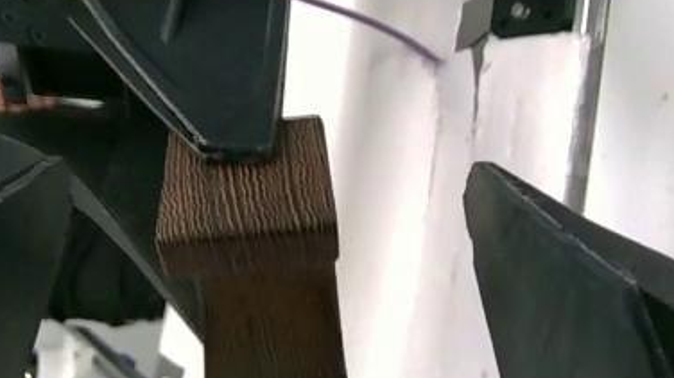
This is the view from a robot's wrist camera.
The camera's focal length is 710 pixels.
[request] The dark brown block at (x=275, y=357): nearer than 0.02 m to the end effector's fingertips?
[reply] No
